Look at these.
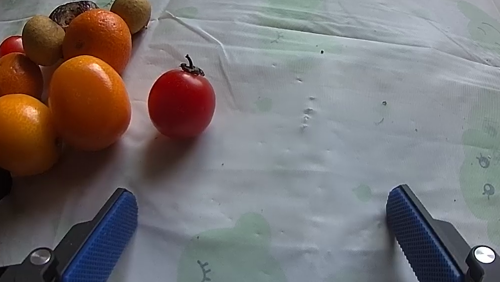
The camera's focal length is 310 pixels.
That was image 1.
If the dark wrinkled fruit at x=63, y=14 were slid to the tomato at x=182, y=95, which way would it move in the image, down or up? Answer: down
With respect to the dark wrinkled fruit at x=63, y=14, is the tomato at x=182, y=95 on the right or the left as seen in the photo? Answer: right
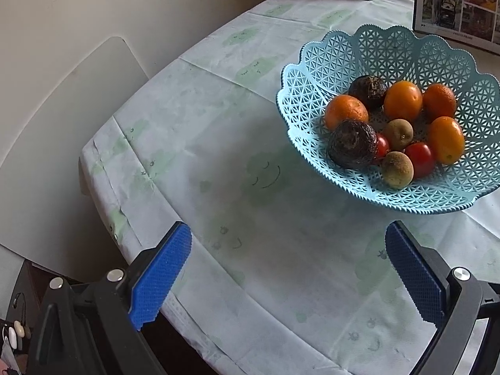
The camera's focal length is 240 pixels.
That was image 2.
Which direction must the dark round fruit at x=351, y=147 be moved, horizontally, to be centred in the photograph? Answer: left
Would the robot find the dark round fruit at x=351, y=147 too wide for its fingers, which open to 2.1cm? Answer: yes
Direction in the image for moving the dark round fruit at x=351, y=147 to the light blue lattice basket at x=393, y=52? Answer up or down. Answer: up
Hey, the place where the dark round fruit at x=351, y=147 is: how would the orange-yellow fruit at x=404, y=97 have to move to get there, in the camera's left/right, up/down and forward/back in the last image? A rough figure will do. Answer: 6cm left, 5cm down, 2cm back
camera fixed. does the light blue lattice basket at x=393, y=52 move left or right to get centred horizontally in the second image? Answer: left
